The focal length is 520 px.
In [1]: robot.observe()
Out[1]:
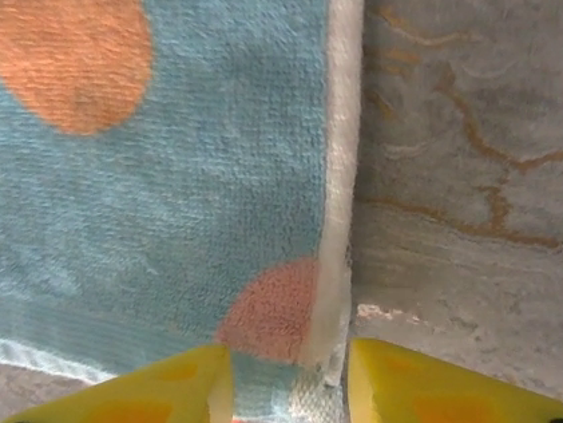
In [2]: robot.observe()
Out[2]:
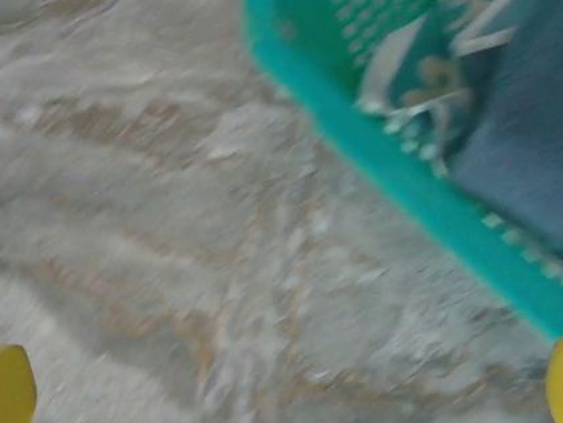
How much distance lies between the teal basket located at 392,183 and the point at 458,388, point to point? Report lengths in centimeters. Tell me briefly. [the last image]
Roughly 13.6 centimetres in a straight line.

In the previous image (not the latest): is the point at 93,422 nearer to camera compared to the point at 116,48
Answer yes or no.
Yes

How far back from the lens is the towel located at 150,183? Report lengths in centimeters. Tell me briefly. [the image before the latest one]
Approximately 12.0 centimetres.

